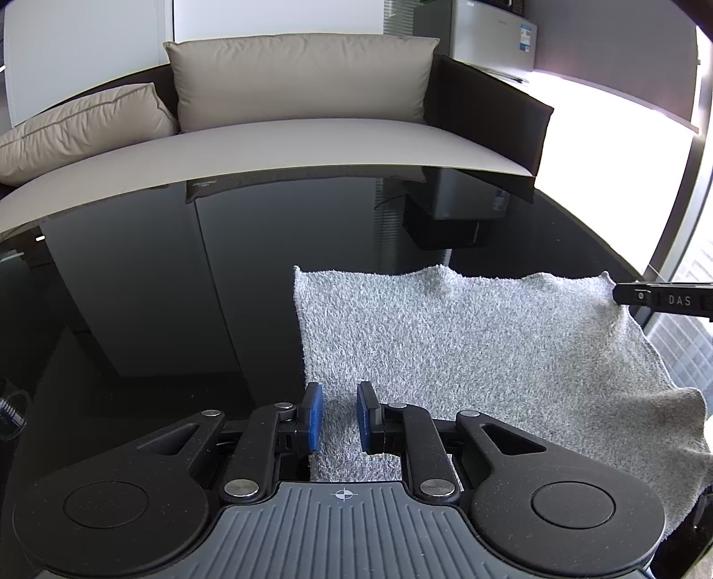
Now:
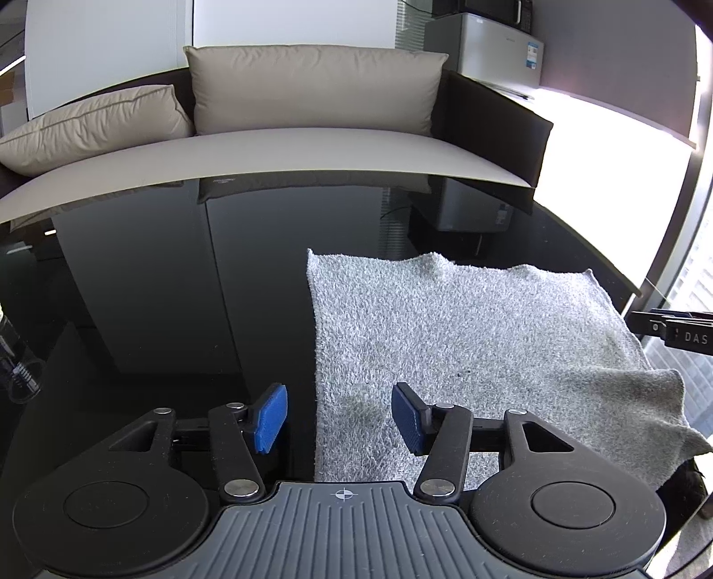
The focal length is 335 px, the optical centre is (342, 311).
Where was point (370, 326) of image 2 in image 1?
[369, 365]
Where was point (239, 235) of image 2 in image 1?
[219, 250]
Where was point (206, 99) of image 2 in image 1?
[189, 95]
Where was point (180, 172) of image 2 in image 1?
[161, 175]
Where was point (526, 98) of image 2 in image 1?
[521, 82]
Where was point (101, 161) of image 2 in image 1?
[84, 166]
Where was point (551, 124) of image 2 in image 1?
[550, 108]
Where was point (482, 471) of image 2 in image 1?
hidden
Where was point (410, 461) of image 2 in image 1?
hidden
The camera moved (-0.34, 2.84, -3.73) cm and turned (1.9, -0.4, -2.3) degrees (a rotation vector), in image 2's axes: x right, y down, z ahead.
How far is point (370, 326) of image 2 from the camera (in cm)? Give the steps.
Match in image 1: (369, 365)
Lens distortion: small
With the camera's turn undone = (369, 365) rotated by (-1.9, 0.4, 2.3) degrees = (369, 378)
Shift in y = 378 − 326 = 52 px
Pixels from centre = 378 − 311 = 67 px
Depth = (focal length × move down − pixels from centre × move ahead) / shift = (335 × 2.84 − 67 × (-3.73)) / 52 = (951.4 − (-249.91)) / 52 = 1201.31 / 52 = 23.1 cm
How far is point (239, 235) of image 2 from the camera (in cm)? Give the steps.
Match in image 1: (219, 250)
Lens distortion: too large to triangulate
Depth by eye ≈ 33.7 cm
